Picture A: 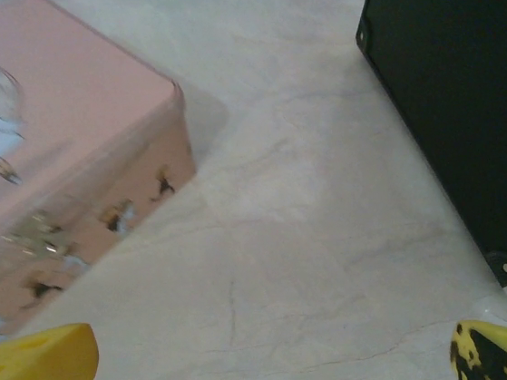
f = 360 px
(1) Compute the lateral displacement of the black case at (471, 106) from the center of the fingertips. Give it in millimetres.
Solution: 138 millimetres right
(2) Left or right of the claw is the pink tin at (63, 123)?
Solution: Left
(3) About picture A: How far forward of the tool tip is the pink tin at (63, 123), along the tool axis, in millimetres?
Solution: 140 millimetres
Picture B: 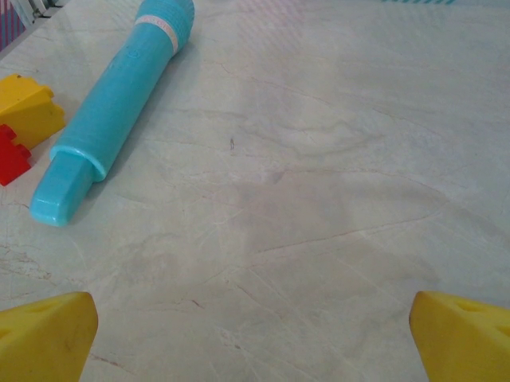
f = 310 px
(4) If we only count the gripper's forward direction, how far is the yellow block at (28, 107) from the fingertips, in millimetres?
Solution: 131 millimetres
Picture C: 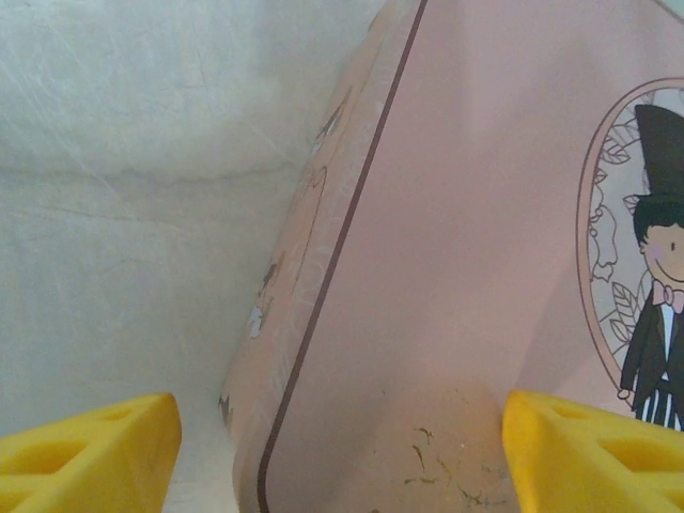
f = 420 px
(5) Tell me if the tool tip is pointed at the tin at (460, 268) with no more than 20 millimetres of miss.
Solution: No
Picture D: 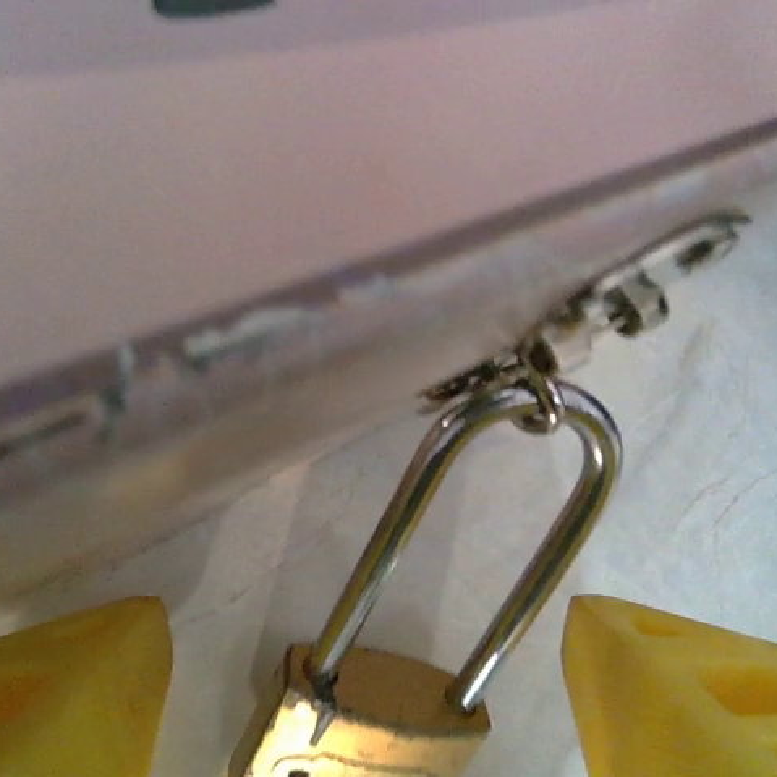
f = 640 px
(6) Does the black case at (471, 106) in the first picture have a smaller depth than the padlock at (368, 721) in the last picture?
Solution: No
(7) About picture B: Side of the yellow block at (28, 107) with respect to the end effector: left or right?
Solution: Left
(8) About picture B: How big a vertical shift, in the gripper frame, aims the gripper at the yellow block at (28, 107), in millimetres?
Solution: 35 millimetres up
